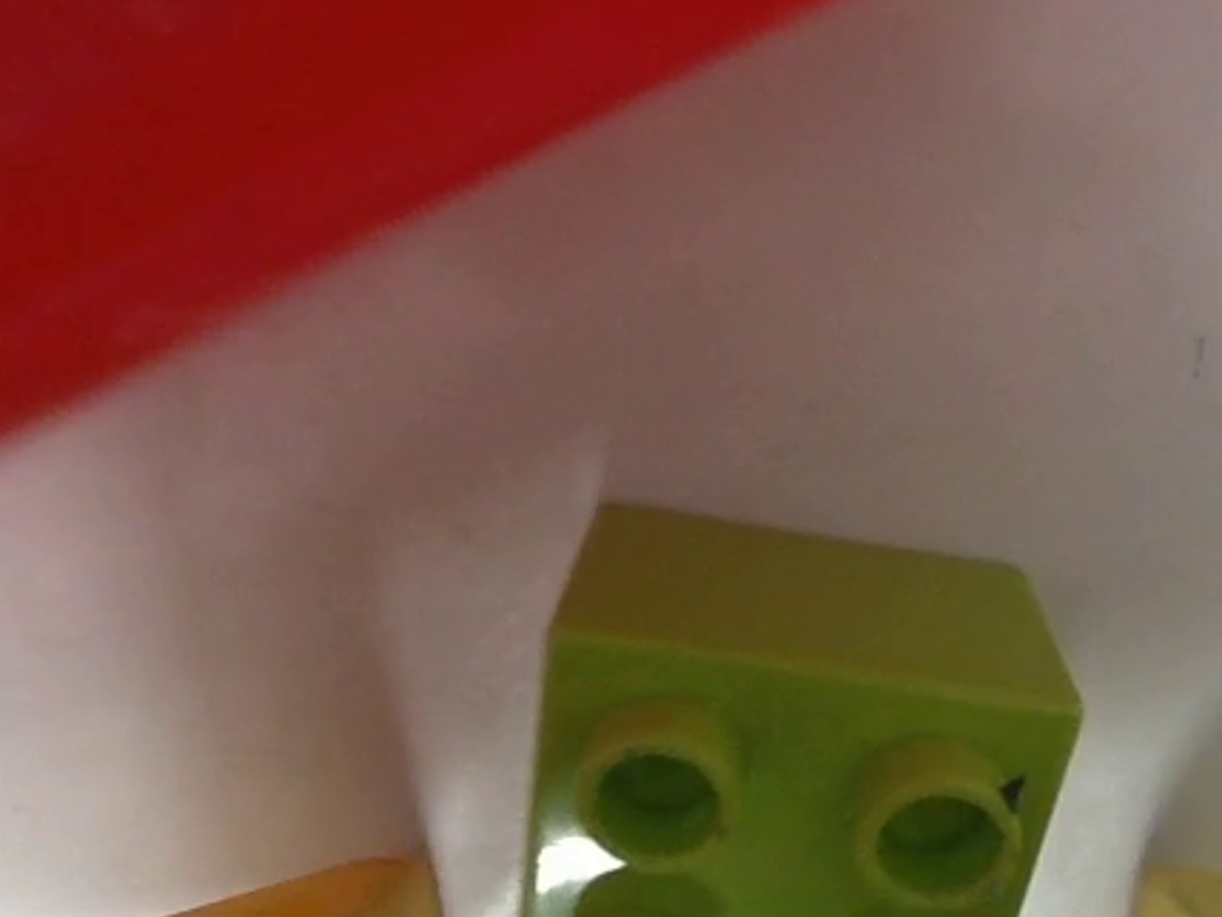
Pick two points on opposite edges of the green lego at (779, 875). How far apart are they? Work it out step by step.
Real size ≈ 3.2 cm
Endpoints: (527, 849), (1020, 901)
Size in pixels = √((1020 - 527)² + (901 - 849)²) = 496 px
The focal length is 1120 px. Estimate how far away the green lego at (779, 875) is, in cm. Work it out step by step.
Depth = focal length × real size / size in pixels = 1120 × 3.2 / 496 = 7.2 cm
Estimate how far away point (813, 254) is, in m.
0.072
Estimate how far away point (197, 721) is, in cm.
8.6
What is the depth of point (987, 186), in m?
0.070
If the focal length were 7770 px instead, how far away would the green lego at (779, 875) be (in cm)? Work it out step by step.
Depth = focal length × real size / size in pixels = 7770 × 3.2 / 496 = 50.1 cm
